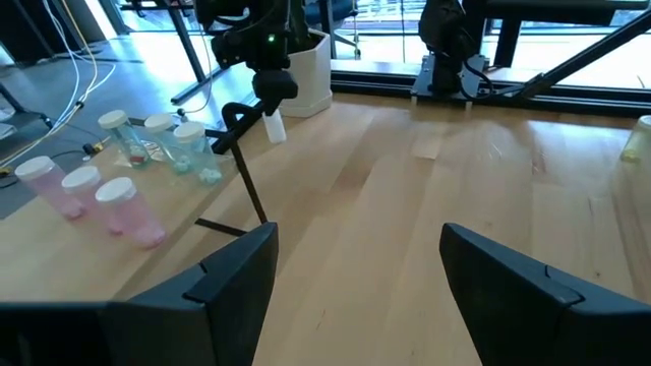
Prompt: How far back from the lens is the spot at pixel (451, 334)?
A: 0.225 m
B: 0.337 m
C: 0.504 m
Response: B

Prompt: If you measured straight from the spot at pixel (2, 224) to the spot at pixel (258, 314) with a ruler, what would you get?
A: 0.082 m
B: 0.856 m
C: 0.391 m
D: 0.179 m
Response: C

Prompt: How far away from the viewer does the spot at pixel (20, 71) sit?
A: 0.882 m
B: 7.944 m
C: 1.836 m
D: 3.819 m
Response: D

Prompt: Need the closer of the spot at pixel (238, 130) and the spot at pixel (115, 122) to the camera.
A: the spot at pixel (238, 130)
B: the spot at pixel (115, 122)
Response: B

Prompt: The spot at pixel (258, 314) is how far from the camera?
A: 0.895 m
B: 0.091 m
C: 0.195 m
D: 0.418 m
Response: B

